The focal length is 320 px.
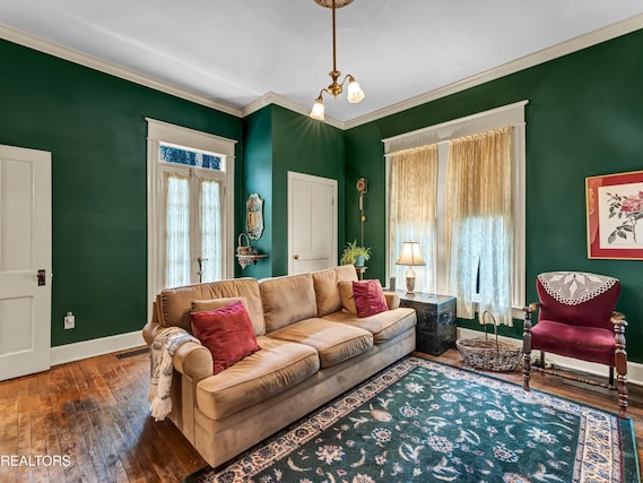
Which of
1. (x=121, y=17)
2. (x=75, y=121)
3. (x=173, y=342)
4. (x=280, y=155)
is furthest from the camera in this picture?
(x=280, y=155)

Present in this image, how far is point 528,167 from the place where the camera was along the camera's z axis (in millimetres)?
3401

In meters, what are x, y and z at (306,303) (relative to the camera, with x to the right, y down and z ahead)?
(-0.14, 0.62, 3.19)

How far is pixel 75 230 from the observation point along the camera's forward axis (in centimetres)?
346

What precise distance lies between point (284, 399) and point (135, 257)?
2770mm

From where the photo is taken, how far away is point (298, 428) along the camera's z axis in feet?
7.16

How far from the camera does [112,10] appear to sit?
9.14 feet

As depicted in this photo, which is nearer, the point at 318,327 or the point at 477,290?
the point at 318,327

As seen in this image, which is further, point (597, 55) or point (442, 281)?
point (442, 281)

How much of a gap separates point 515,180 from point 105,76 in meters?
4.72

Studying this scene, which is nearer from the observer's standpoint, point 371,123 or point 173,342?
point 173,342

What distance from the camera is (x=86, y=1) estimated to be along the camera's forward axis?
2692 millimetres

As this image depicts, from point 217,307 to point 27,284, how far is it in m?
2.17

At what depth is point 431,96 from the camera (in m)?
4.20

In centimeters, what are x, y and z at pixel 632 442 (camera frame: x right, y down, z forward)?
(196, 127, 196)

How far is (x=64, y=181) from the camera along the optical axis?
340 centimetres

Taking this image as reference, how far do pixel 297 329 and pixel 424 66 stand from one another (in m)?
3.17

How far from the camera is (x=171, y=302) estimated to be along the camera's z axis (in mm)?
2358

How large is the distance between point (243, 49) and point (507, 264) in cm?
364

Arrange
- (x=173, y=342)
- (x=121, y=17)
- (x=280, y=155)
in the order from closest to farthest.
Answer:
(x=173, y=342), (x=121, y=17), (x=280, y=155)

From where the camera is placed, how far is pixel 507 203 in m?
3.48

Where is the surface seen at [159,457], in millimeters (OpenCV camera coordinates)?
(-962, 1290, 1939)

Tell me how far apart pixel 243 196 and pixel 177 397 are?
3289 mm
